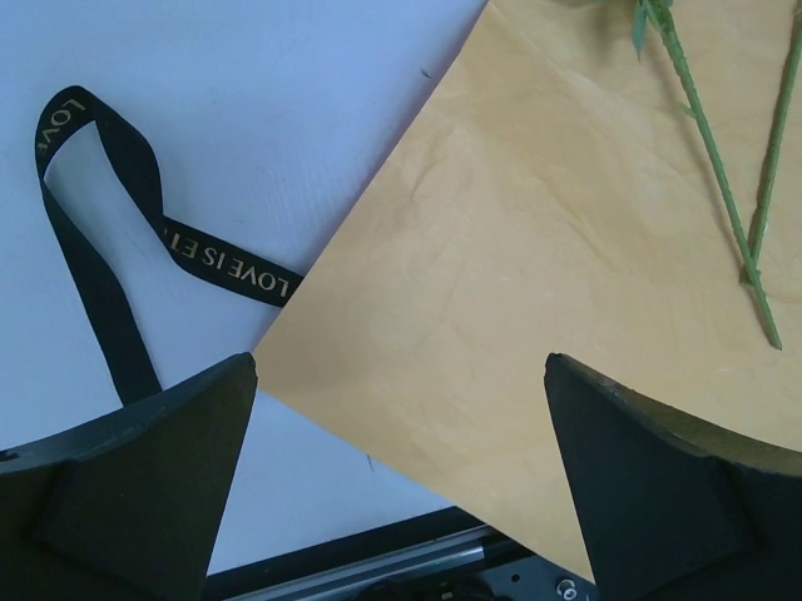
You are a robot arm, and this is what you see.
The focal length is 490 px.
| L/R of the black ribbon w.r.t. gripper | Left. |
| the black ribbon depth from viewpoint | 27.0 cm. |
